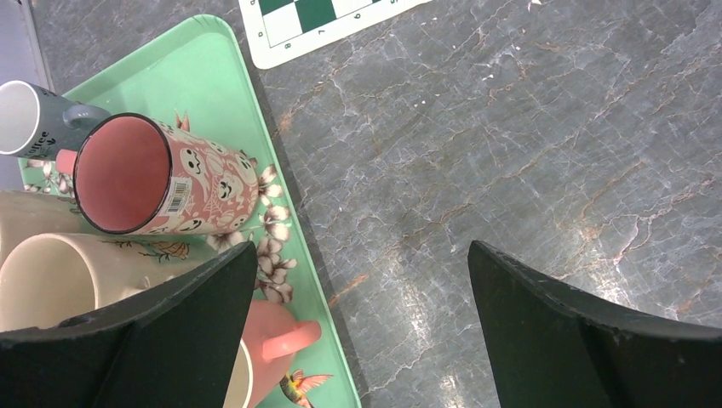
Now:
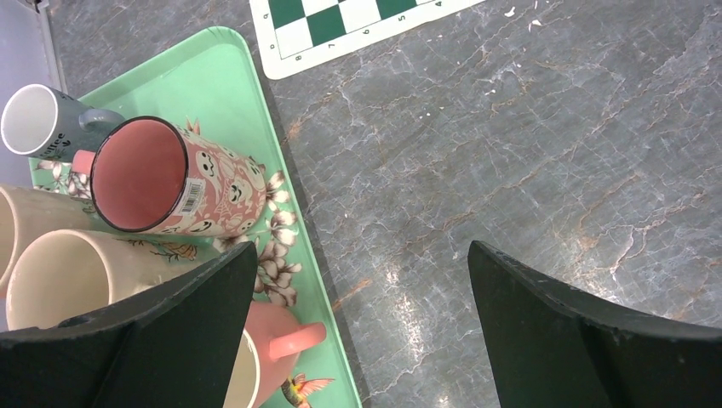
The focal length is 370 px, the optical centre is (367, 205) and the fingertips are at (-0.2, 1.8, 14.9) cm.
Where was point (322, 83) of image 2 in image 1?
[313, 72]
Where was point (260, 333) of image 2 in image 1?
[253, 334]
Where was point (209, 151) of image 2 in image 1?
[195, 148]
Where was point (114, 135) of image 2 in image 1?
[95, 134]
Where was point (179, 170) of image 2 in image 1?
[164, 168]
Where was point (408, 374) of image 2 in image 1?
[407, 369]
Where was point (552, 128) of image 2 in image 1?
[553, 114]
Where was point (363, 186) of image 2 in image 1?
[357, 178]
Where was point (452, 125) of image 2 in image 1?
[448, 113]
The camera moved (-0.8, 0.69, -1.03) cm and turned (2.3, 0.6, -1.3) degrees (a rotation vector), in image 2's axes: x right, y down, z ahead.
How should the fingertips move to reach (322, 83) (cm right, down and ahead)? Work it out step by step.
Match in image 1: (313, 72)
Lens distortion: small
Corrected for the turn = (313, 72) rotated by (-2.3, -0.6, 1.3) degrees = (313, 87)
Disparity in x = 313 - 322 = -9 px, too small to triangulate
Estimated depth ≈ 37.2 cm
Right of the camera = (x - centre x) × depth / focal length = (322 - 367) × 37.2 / 370 = -4.5 cm
Down from the camera = (y - centre y) × depth / focal length = (83 - 205) × 37.2 / 370 = -12.3 cm
Offset = (right, down, depth) - fingertips = (-4.5, -12.3, 37.2) - (-0.2, 1.8, 14.9) = (-4.3, -14.1, 22.3) cm
Would the fingertips close on that exact spot? no
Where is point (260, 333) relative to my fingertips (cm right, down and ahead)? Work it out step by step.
Match in image 1: (253, 334)
Lens distortion: small
Corrected for the turn = (253, 334) rotated by (-2.3, -0.6, 1.3) degrees = (244, 349)
Disparity in x = 244 - 260 = -16 px
Pixels from centre = 244 - 367 = -123 px
Depth = (focal length × move right - pixels from centre × move ahead) / disparity = (370 × (-0.8) - (-123) × (-1.03)) / (-16) = (-296 - 126.69) / (-16) = -422.69 / (-16) = 26.4 cm
Right of the camera = (x - centre x) × depth / focal length = (260 - 367) × 26.4 / 370 = -7.6 cm
Down from the camera = (y - centre y) × depth / focal length = (333 - 205) × 26.4 / 370 = 9.1 cm
Offset = (right, down, depth) - fingertips = (-7.6, 9.1, 26.4) - (-0.2, 1.8, 14.9) = (-7.4, 7.3, 11.5) cm
Would the fingertips close on that exact spot? no
